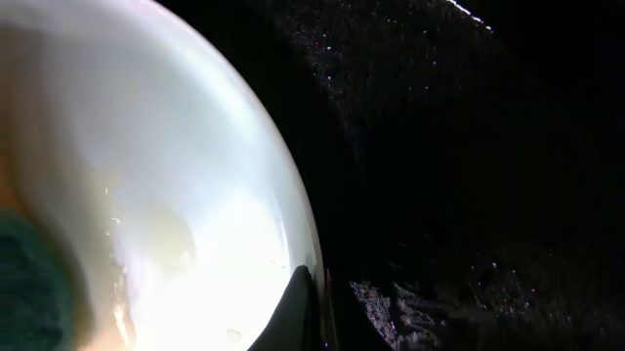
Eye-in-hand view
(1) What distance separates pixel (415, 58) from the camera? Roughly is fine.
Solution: Around 9 centimeters
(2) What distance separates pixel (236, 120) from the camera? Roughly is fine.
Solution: Around 9 centimeters
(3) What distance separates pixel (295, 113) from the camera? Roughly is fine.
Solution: Around 10 centimeters
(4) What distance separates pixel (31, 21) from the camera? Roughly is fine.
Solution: Around 10 centimeters
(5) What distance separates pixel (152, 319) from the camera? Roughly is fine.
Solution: Around 11 centimeters
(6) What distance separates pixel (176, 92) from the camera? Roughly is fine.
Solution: Around 9 centimeters
